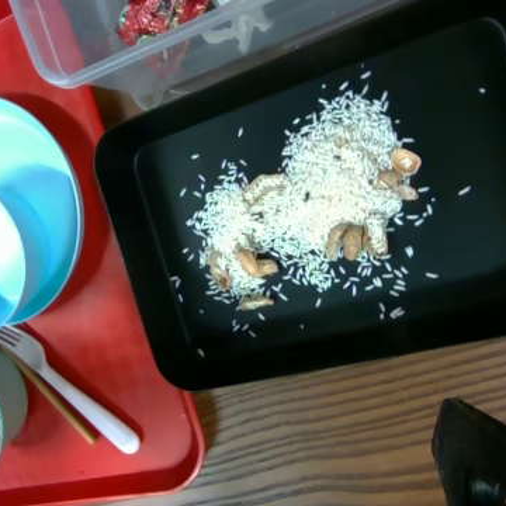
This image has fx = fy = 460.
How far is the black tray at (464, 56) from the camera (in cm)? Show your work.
Physical span ≈ 19.1 cm
Edge pixels: (315, 44), (390, 354)
Apparent span = √((390 - 315)² + (354 - 44)²) = 319 px
Distance = focal length × physical span / apparent span = 460 × 19.1 / 319 = 27.5 cm
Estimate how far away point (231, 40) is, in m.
0.251
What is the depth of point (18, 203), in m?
0.346
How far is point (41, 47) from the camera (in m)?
0.236
